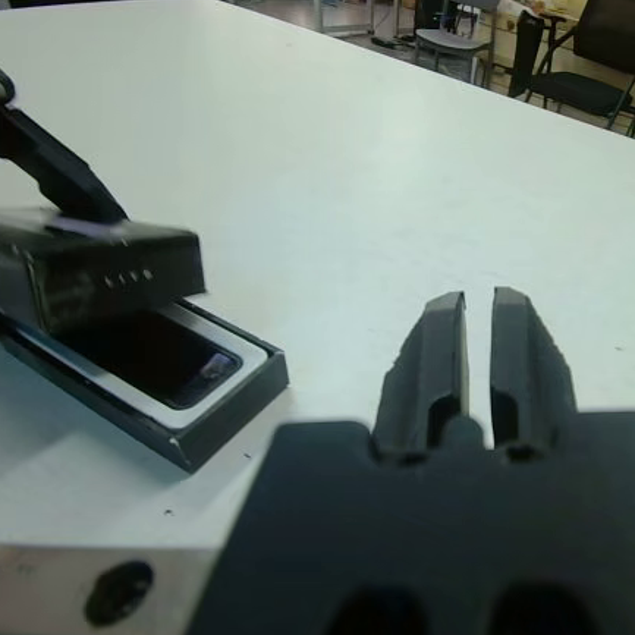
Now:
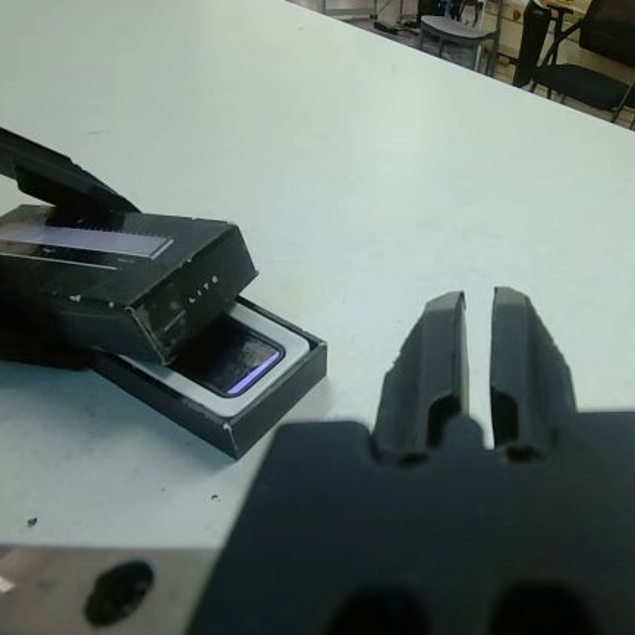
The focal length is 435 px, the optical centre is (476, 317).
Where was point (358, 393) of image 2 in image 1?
[322, 404]
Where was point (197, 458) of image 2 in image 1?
[151, 472]
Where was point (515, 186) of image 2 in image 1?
[498, 192]
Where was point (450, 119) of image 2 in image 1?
[436, 127]
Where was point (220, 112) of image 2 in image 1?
[203, 127]
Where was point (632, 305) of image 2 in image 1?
[614, 307]
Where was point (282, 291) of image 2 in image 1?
[252, 301]
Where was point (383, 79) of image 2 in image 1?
[370, 91]
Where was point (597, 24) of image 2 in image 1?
[590, 31]
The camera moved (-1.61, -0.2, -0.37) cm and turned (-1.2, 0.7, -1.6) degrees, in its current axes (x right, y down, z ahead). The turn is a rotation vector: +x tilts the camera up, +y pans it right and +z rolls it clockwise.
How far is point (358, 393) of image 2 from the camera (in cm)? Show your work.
Same point in image 1: (322, 404)
Lens distortion: small
Without the rotation = (322, 404) rotated by (1.2, -0.7, 1.6) degrees = (314, 391)
Disparity in x = 314 - 358 = -44 px
Pixels from centre = 314 - 476 = -162 px
Depth = (focal length · move right - pixels from centre · move ahead) / disparity = (435 · (-1.61) - (-162) · (-0.37)) / (-44) = (-700.35 - 59.94) / (-44) = -760.29 / (-44) = 17.3 cm
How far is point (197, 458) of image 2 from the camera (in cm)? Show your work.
Same point in image 1: (151, 472)
Lens distortion: small
Without the rotation = (151, 472) rotated by (1.2, -0.7, 1.6) degrees = (141, 454)
Disparity in x = 141 - 197 = -56 px
Pixels from centre = 141 - 476 = -335 px
Depth = (focal length · move right - pixels from centre · move ahead) / disparity = (435 · (-1.61) - (-335) · (-0.37)) / (-56) = (-700.35 - 123.95) / (-56) = -824.3 / (-56) = 14.7 cm
